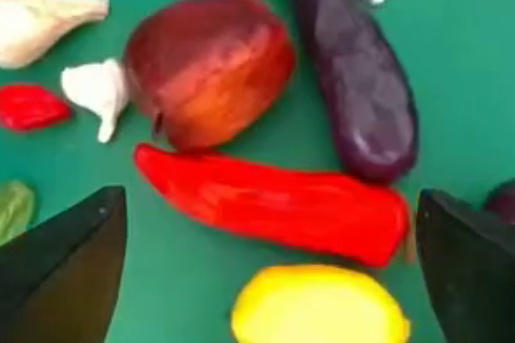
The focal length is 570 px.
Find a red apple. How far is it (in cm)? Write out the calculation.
Pixel: (207, 84)
Opposite edges: (147, 114), (271, 10)
Span in the image = √((271 − 147)² + (114 − 10)²) = 162 px
Actual span ≈ 7.2 cm
Depth = focal length × actual span ÷ span in the image = 570 × 7.2 ÷ 162 = 25.3 cm
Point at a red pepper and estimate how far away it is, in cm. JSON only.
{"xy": [272, 197], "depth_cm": 24.5}
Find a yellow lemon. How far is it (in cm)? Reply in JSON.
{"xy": [321, 326], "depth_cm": 21.1}
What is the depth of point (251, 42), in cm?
24.3
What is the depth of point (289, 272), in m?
0.225
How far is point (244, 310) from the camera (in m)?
0.224
